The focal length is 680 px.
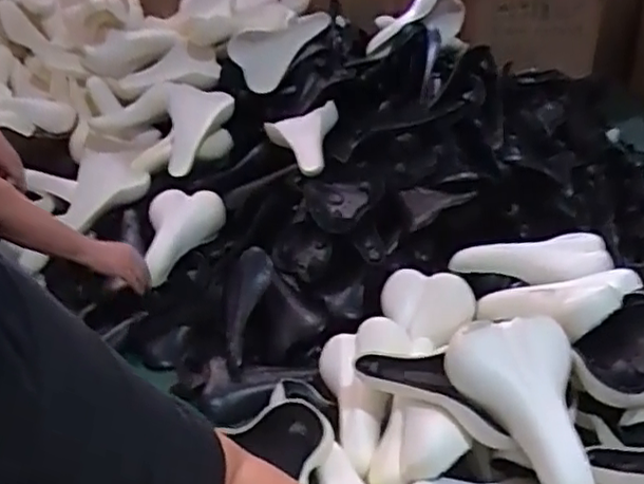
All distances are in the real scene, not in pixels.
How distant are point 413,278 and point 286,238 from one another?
348 millimetres

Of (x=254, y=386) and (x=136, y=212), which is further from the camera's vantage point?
(x=136, y=212)

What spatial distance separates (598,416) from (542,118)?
0.577m

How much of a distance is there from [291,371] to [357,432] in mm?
216

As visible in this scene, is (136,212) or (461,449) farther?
(136,212)

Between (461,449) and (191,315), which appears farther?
(191,315)

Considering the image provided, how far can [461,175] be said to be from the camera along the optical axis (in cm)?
119.7

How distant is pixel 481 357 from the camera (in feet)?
2.818

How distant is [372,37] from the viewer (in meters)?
1.487

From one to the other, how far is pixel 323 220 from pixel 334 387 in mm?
340

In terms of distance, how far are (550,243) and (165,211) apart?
75.9 centimetres

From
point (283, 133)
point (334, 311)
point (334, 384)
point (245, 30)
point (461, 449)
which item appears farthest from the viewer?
point (245, 30)

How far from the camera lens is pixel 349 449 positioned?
0.963 metres

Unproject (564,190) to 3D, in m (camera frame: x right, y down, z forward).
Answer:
(0.454, -0.096, 1.272)

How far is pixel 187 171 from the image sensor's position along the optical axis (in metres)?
1.441

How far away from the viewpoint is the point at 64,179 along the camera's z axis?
148.8 cm

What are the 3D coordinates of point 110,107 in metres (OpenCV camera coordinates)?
(-0.502, -0.319, 1.611)

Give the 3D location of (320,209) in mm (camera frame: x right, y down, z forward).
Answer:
(-3, -61, 1285)

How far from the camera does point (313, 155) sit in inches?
50.30

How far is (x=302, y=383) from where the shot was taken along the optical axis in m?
1.105

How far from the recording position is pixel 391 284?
3.803 feet

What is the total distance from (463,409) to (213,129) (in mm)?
886

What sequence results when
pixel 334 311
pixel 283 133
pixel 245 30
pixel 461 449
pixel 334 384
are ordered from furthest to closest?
1. pixel 245 30
2. pixel 283 133
3. pixel 334 311
4. pixel 334 384
5. pixel 461 449
